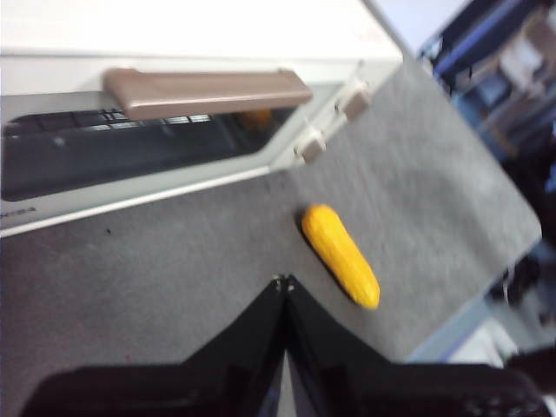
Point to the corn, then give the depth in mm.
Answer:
[341,256], 446 mm

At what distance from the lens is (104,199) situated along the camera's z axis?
0.319m

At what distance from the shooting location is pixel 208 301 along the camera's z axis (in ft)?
1.212

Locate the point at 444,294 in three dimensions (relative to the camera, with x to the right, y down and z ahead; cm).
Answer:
(22.4, 12.0, 55.5)

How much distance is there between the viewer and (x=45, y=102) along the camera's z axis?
0.196 meters

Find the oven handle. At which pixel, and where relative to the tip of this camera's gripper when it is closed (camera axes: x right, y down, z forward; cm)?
(208, 90), offset (-4.3, -9.6, 9.8)

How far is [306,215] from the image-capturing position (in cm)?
46.5

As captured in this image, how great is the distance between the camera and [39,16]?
172mm

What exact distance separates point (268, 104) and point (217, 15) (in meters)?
0.061

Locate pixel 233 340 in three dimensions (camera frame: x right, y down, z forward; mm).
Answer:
(-11, 29, 88)

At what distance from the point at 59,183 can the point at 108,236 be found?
0.083 meters

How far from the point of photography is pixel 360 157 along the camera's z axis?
2.040 feet

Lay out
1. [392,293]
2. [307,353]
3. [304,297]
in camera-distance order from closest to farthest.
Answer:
[307,353]
[304,297]
[392,293]

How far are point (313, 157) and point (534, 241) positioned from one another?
588 mm

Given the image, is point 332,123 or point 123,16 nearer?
point 123,16

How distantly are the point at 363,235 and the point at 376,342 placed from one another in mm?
142

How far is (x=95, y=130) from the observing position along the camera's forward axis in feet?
1.167

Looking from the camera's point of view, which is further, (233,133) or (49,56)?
(233,133)

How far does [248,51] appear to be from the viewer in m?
0.241
